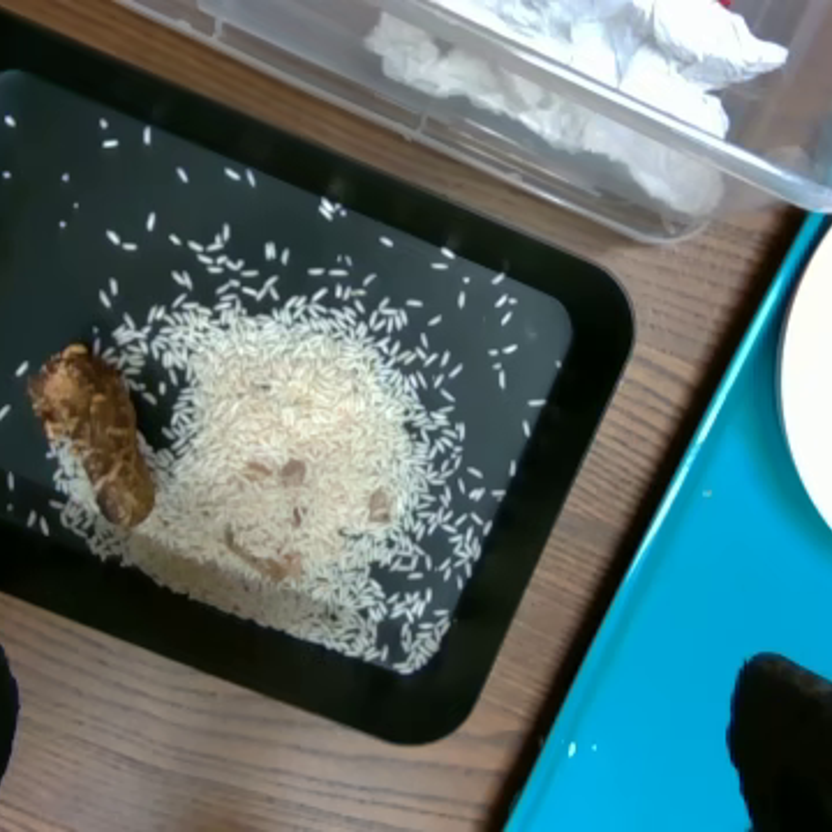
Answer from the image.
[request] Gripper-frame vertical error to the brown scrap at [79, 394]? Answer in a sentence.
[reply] Go 3.9 cm down.
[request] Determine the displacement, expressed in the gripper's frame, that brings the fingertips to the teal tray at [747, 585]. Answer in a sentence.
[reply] Move the gripper 15.4 cm right, 12.6 cm down and 17.6 cm forward.
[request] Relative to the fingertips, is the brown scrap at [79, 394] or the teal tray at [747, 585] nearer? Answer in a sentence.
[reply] Pretty sure it's the brown scrap.
